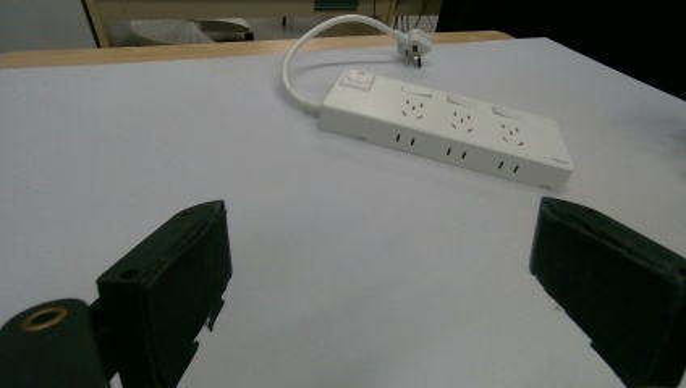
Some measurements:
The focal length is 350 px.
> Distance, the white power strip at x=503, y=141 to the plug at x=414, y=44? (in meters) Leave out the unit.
0.202
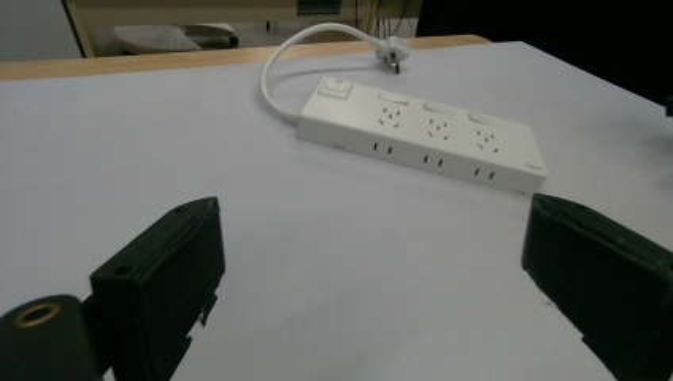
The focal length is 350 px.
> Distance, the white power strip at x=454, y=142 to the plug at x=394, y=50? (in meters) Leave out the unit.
0.193
